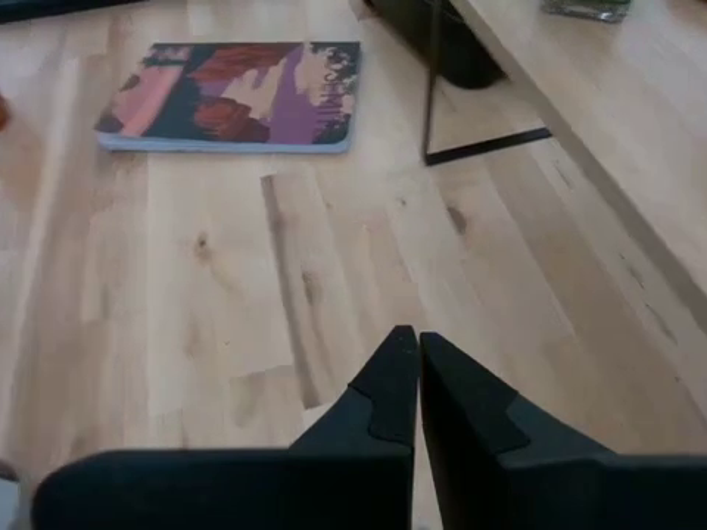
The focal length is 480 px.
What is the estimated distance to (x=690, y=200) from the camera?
0.535 ft

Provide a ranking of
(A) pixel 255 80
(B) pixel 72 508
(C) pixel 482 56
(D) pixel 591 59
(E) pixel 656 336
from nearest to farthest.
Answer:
(B) pixel 72 508 → (D) pixel 591 59 → (E) pixel 656 336 → (C) pixel 482 56 → (A) pixel 255 80

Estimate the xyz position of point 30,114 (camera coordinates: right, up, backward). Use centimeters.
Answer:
(-30.2, 14.1, -45.7)

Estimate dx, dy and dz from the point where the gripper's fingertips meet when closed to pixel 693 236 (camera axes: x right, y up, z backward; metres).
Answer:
(0.099, 0.029, -0.046)

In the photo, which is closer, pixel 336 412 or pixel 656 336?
pixel 336 412

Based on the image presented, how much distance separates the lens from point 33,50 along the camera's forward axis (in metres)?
0.518

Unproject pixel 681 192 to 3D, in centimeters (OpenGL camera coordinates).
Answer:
(11.8, 2.6, -16.6)

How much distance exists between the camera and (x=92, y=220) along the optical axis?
0.376m

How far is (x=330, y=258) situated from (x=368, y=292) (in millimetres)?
40

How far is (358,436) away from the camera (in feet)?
0.196

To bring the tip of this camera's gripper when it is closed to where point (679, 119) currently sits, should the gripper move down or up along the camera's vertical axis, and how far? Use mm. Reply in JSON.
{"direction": "up", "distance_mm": 78}

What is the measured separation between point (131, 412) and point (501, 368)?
223 millimetres

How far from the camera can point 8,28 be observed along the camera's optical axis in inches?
21.52

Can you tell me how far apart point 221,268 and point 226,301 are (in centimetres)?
2.8

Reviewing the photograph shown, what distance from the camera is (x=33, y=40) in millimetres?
530

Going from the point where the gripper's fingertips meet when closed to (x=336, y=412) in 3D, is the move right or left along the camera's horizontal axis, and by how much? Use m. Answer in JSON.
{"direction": "left", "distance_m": 0.018}

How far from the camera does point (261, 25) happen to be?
0.517m

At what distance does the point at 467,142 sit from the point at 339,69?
0.147m

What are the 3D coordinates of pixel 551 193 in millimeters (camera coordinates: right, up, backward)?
(153, 55, -361)

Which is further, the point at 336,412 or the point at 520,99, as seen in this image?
the point at 520,99

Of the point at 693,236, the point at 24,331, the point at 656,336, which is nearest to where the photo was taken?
the point at 693,236

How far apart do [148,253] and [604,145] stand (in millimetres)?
304

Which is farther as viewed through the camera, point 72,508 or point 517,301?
point 517,301

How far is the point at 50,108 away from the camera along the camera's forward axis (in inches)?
18.13

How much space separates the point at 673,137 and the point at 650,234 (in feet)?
0.165

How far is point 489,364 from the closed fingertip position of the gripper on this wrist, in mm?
196

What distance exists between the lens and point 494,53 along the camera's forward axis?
23.3 cm
